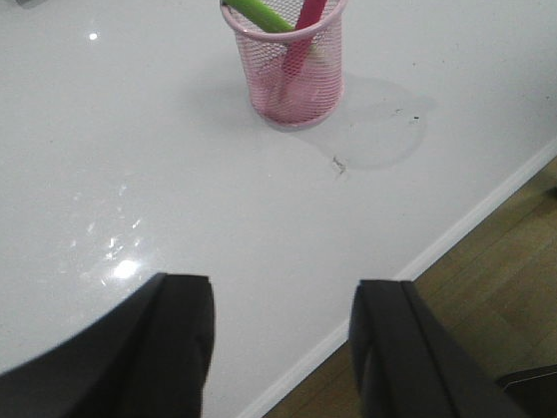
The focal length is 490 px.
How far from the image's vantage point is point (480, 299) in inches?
42.67

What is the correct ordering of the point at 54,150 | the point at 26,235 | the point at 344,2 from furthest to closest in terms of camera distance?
1. the point at 54,150
2. the point at 26,235
3. the point at 344,2

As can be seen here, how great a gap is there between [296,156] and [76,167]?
0.186m

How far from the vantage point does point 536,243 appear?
44.33 inches

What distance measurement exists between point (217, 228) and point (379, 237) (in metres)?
0.120

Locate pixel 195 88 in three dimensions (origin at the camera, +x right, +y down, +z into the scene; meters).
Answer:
(-0.075, -0.108, 0.439)

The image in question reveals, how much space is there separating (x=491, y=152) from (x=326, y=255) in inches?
5.83

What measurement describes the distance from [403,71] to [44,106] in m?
0.324

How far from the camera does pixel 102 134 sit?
1.404 ft

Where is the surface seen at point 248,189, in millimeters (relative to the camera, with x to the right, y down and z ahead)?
(-24, -16, 381)

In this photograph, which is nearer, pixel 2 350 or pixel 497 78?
pixel 2 350

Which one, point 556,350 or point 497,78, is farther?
point 556,350

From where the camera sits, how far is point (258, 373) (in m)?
0.315

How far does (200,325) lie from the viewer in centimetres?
9.8

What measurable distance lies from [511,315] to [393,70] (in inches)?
32.87

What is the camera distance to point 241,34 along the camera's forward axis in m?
0.323

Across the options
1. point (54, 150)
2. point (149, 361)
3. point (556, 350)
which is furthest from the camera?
point (556, 350)

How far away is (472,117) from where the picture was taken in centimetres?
38.3

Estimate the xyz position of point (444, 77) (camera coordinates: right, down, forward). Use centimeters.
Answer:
(13.8, -11.0, 40.6)

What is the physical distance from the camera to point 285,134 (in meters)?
0.400

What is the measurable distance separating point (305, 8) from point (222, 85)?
0.388 feet

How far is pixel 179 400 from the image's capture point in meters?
0.078

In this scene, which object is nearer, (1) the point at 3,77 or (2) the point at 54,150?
(2) the point at 54,150
